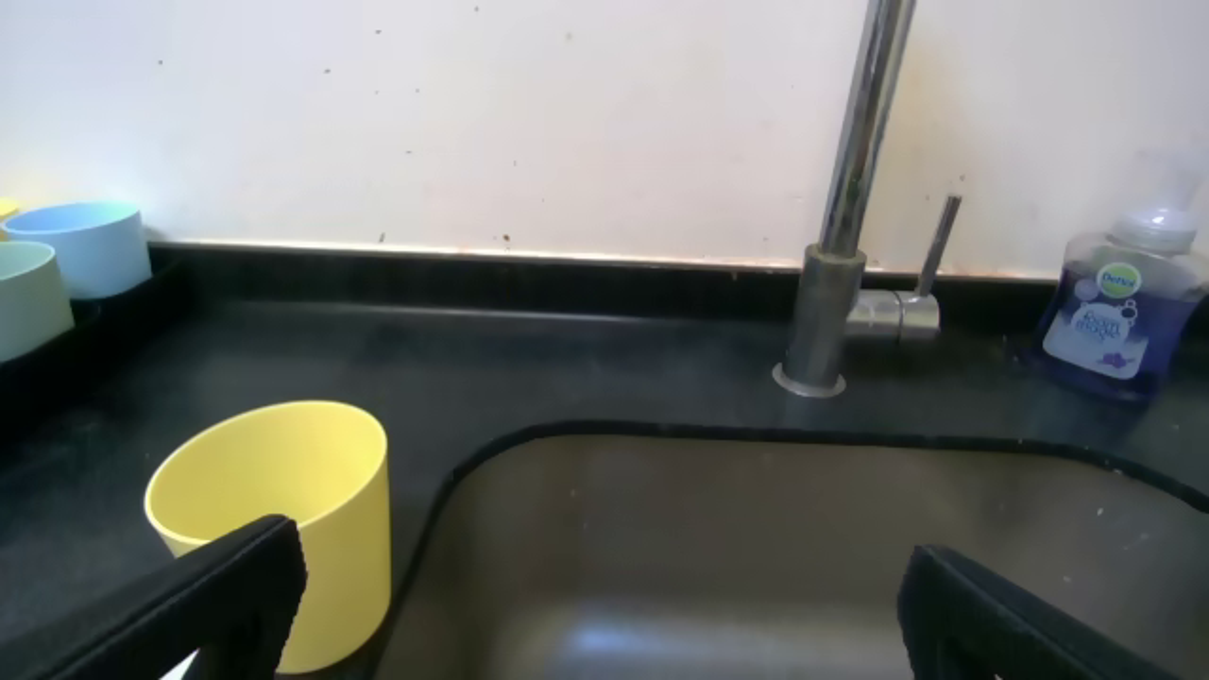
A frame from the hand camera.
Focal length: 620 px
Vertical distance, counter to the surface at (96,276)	0.052 m.
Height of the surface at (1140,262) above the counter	0.087 m.
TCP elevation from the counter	0.154 m.
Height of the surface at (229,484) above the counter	0.060 m.
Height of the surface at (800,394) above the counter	0.000 m.
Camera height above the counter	0.234 m.
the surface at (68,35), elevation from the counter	0.191 m.
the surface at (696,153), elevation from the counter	0.125 m.
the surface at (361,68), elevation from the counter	0.176 m.
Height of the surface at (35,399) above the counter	0.016 m.
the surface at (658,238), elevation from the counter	0.061 m.
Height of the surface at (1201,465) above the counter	0.000 m.
